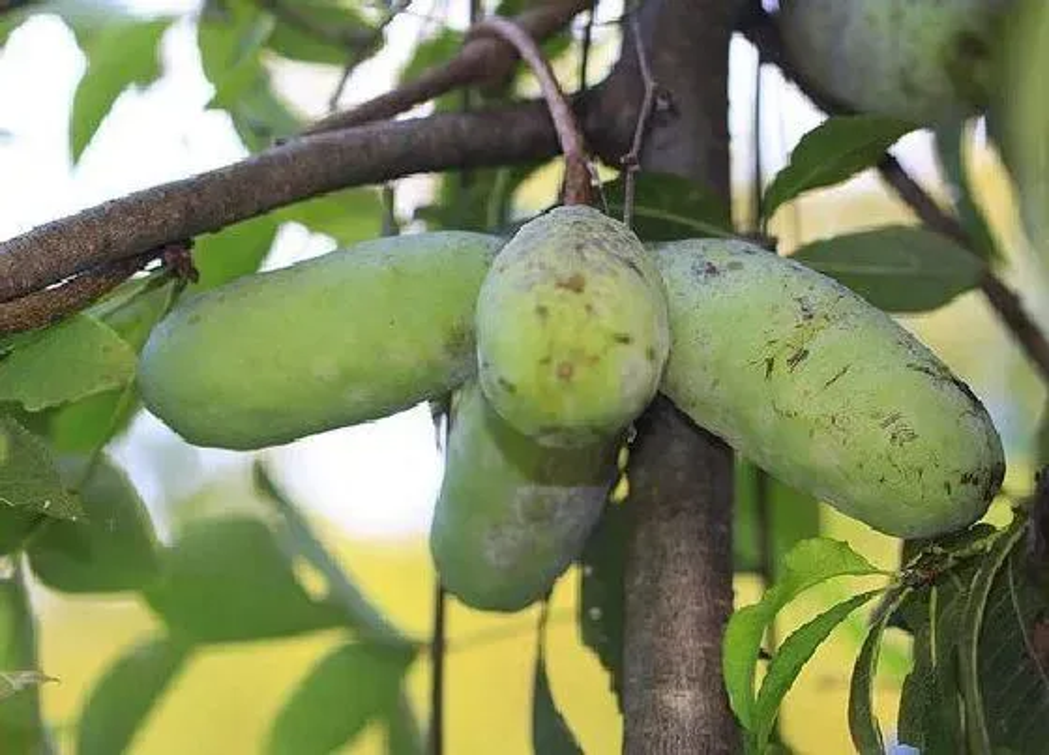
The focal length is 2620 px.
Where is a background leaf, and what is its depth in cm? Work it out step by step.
Pixel: (233, 585)
Endpoints: (162, 564), (341, 617)
Apparent size = √((341 − 162)² + (617 − 564)²) = 187 px
Actual size ≈ 7.3 cm
Depth = focal length × actual size / apparent size = 2620 × 7.3 / 187 = 102.3 cm
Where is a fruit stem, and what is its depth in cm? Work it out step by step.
Pixel: (553, 105)
Endpoints: (499, 15), (589, 203)
Apparent size = √((589 − 499)² + (203 − 15)²) = 208 px
Actual size ≈ 6.1 cm
Depth = focal length × actual size / apparent size = 2620 × 6.1 / 208 = 76.8 cm
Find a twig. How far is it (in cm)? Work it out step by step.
Pixel: (641, 122)
Endpoints: (628, 227), (635, 14)
Apparent size = √((635 − 628)² + (227 − 14)²) = 213 px
Actual size ≈ 6.5 cm
Depth = focal length × actual size / apparent size = 2620 × 6.5 / 213 = 80.0 cm
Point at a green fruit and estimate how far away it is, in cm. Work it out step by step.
Pixel: (319, 341)
Endpoints: (143, 398), (480, 285)
Apparent size = √((480 − 143)² + (398 − 285)²) = 355 px
Actual size ≈ 10.2 cm
Depth = focal length × actual size / apparent size = 2620 × 10.2 / 355 = 75.3 cm
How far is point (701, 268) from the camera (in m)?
0.73
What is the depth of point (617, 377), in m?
0.66
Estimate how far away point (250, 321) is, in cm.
75.3
